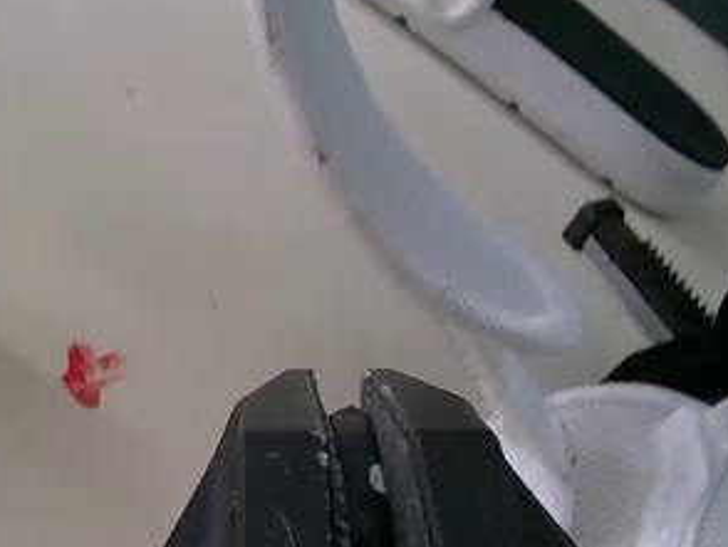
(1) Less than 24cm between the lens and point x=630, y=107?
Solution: Nope.
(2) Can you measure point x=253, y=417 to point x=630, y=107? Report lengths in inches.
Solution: Approx. 12.2in.
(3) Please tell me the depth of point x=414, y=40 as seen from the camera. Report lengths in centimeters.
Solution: Approx. 35.8cm.
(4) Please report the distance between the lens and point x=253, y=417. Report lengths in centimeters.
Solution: Approx. 8.0cm.
